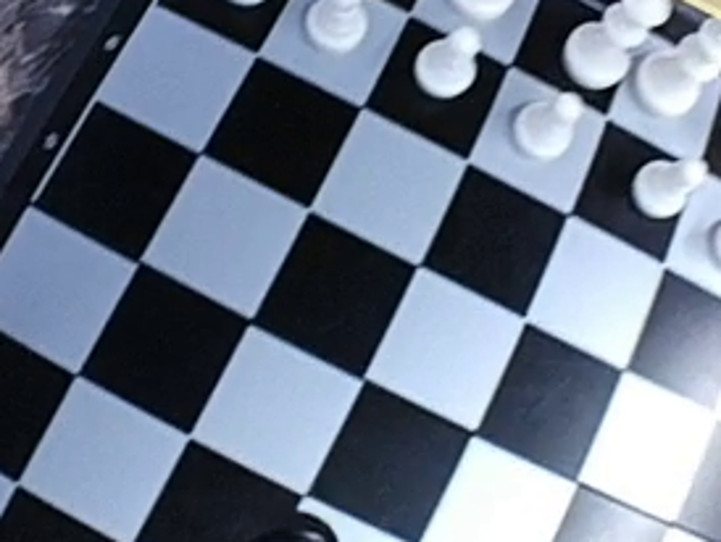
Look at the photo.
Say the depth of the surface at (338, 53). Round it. About 24 cm
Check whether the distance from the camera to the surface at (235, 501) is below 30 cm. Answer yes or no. Yes
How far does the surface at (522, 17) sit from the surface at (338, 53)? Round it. About 6 cm
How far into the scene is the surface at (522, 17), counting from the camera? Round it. About 25 cm
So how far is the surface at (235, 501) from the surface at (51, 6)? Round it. About 15 cm
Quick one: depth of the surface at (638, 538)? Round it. About 23 cm
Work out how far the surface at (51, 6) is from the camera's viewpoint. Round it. About 24 cm
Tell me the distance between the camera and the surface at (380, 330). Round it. About 23 cm
